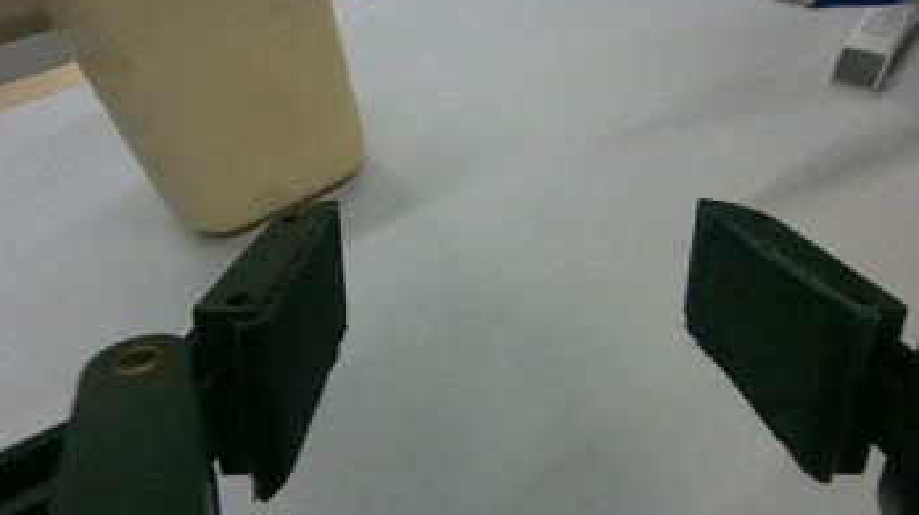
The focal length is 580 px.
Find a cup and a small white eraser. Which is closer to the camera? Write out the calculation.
Cup: at (194, 51), depth ≈ 17.8 cm
Small white eraser: at (878, 46), depth ≈ 25.6 cm
Compare the depths: 17.8 < 25.6
Closer to the camera: cup
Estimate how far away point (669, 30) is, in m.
0.330
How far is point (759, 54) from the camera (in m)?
0.300
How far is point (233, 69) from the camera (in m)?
0.188
